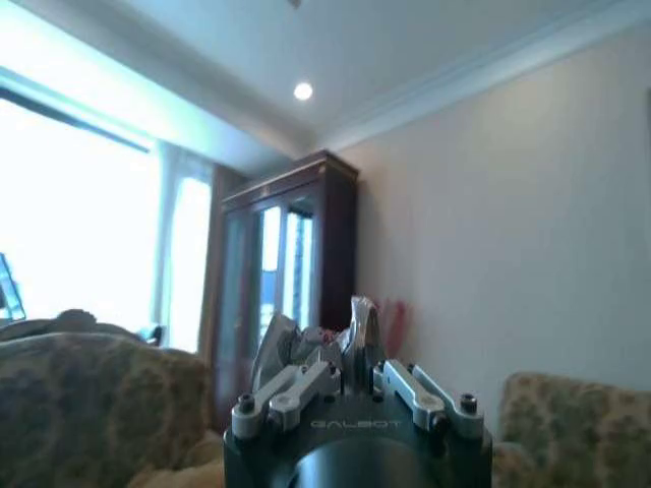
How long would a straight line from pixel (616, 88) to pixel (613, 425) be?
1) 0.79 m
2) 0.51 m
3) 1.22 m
3) 1.22 m
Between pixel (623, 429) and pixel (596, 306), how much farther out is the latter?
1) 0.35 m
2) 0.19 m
1) 0.35 m
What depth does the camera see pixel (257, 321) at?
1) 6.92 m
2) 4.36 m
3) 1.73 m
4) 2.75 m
4) 2.75 m
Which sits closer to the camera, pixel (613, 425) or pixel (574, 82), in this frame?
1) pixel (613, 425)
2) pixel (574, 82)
1) pixel (613, 425)
